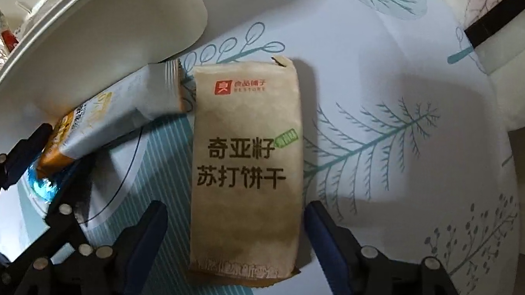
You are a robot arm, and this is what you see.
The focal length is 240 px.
Work out how far the tree-print cloth located at column 409, row 160 is from the camera's viewpoint. In cm, please. Roughly 11.1 cm
How much jaw opening does the tan cracker packet located at column 246, row 171 require, in cm? Roughly 5.6 cm
In terms of depth, which comes first from the camera: the tan cracker packet located at column 246, row 171 or the white bin located at column 138, row 11? The white bin
